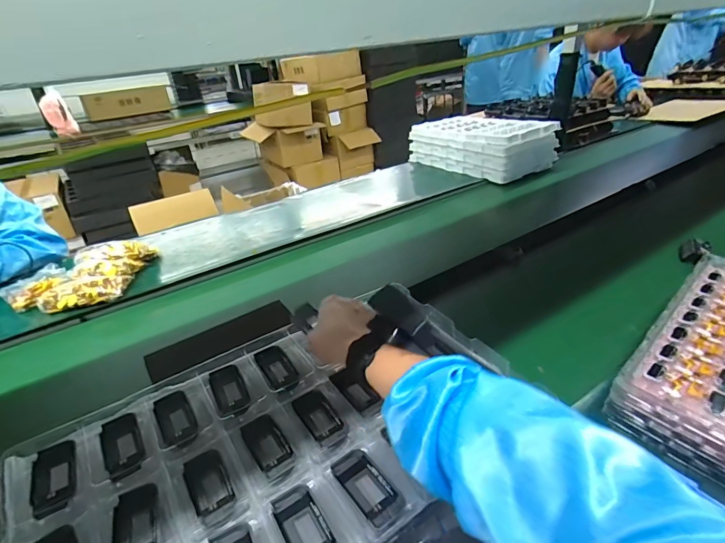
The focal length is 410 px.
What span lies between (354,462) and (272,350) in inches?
7.60

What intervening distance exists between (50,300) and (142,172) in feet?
6.330

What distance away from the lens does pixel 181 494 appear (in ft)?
1.271

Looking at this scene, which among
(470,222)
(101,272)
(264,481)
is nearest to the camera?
(264,481)

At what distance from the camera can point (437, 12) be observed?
47.8 cm

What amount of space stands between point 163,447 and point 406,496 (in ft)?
0.811

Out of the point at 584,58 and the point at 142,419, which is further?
the point at 584,58

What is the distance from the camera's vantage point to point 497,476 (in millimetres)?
265

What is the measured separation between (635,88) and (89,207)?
3.019m

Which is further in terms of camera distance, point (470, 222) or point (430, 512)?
point (470, 222)

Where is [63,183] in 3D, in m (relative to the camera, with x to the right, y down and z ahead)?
(-1.627, -0.481, 2.249)

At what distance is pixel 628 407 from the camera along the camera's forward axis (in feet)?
1.540

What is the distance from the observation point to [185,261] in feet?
3.113

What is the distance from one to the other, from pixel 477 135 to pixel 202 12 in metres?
0.913

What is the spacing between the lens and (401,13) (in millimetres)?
516

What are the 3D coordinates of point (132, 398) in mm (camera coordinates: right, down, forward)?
(-274, 152, 493)

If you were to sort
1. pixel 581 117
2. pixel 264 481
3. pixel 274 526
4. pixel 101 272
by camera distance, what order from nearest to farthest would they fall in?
pixel 274 526 < pixel 264 481 < pixel 101 272 < pixel 581 117

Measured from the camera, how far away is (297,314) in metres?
0.526

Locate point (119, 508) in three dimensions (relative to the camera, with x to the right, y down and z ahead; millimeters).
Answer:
(-221, 215, 375)

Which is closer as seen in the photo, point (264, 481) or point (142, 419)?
point (264, 481)

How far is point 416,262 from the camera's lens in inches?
45.17

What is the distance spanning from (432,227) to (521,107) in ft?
2.267

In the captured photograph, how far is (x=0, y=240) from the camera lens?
0.890 metres
